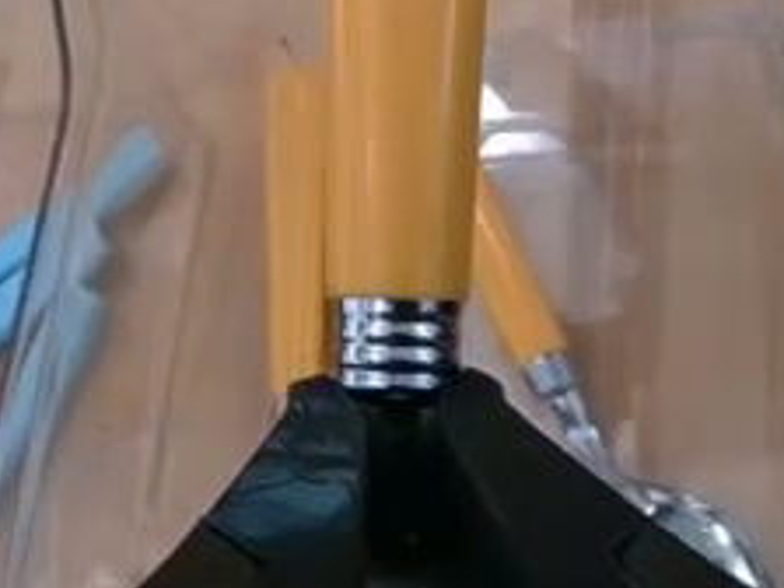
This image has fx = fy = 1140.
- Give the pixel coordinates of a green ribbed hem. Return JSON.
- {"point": null}
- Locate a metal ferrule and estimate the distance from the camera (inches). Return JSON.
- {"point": [404, 337], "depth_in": 4.2}
